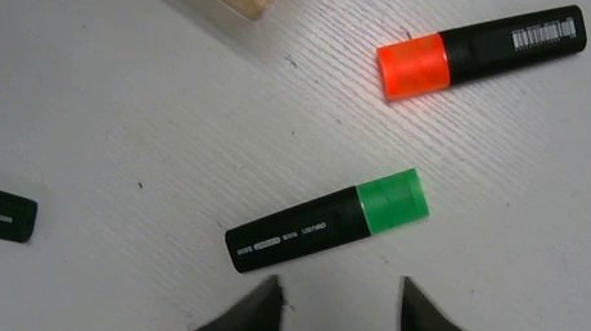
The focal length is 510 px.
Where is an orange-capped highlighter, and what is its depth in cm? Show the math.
Pixel: (451, 57)
Endpoints: (381, 75), (583, 25)
Size in pixels = sqrt((583 - 381)^2 + (75 - 25)^2) = 208 px
Actual size: about 10.4 cm
Depth = focal length * actual size / size in pixels = 510 * 10.4 / 208 = 25.5 cm
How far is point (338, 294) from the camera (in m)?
0.27
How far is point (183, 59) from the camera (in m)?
0.26
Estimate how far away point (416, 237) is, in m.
0.27
